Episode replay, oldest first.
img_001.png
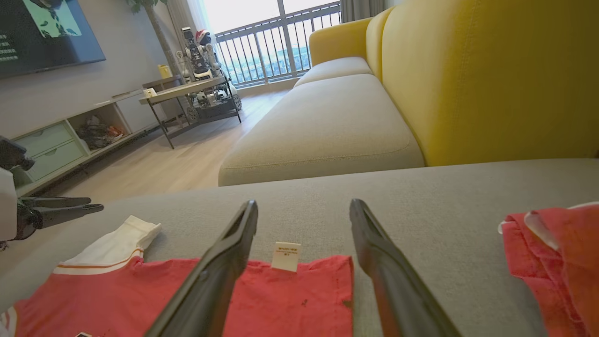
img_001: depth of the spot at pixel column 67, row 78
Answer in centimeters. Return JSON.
{"value_cm": 200.3}

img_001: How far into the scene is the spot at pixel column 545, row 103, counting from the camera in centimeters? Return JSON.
{"value_cm": 36.8}

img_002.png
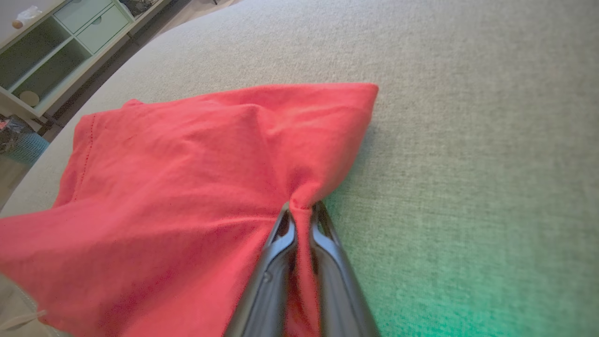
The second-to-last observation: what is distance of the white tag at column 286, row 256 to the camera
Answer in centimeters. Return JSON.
{"value_cm": 25.7}

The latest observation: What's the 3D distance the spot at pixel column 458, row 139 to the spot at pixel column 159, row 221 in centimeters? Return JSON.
{"value_cm": 13.2}

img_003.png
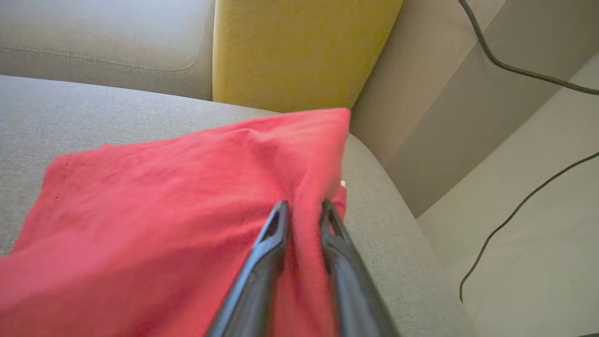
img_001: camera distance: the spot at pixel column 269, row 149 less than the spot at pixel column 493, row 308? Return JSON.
{"value": false}

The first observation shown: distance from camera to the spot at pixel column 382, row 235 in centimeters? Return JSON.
{"value_cm": 8.3}

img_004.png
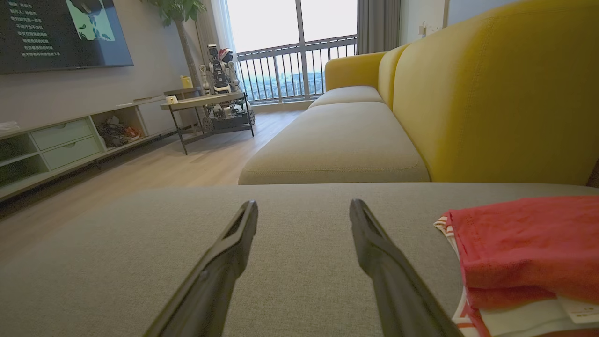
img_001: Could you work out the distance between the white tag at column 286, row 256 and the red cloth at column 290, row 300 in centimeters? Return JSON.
{"value_cm": 5.1}

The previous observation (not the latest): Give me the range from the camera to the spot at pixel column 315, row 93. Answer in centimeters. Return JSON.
{"value_cm": 44.6}

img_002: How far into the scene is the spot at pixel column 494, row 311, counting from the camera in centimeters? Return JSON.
{"value_cm": 6.5}

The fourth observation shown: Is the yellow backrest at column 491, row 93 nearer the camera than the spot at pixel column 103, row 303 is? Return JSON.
{"value": false}

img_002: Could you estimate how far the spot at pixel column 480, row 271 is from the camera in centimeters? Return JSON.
{"value_cm": 7.1}

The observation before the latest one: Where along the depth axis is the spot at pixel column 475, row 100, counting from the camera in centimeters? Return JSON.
{"value_cm": 33.8}

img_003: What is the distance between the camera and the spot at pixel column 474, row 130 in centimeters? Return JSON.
{"value_cm": 38.2}

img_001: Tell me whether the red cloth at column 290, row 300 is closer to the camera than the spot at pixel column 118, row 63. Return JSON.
{"value": true}

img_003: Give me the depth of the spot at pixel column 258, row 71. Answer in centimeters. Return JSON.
{"value_cm": 40.7}

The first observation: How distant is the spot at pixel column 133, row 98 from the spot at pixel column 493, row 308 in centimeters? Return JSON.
{"value_cm": 282.7}

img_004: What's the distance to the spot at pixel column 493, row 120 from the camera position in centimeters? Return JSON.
{"value_cm": 45.1}

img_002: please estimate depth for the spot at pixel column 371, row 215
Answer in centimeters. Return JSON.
{"value_cm": 9.2}

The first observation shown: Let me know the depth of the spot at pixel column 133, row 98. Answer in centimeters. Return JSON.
{"value_cm": 223.3}

